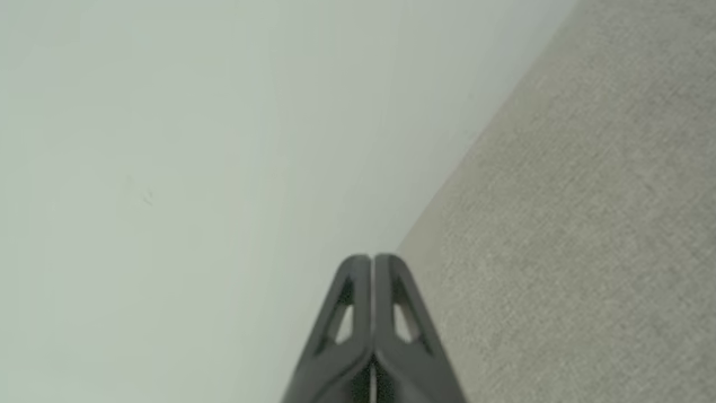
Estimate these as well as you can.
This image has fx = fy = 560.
Q1. At what distance from the camera does the spot at column 526, row 8 appear? (Unit: centimeters) Tell me briefly.
A1. Depth: 58.6 cm.

Q2. Does the gap between the lens and the spot at column 641, row 297 exceed 10 cm?
A2. Yes.

Q3. The spot at column 582, row 177 nearer to the lens than the spot at column 107, row 104?
A3. Yes.

Q4. Pick the nearer of the spot at column 45, row 90 and the spot at column 252, row 353. Tell me briefly.
A4. The spot at column 45, row 90.

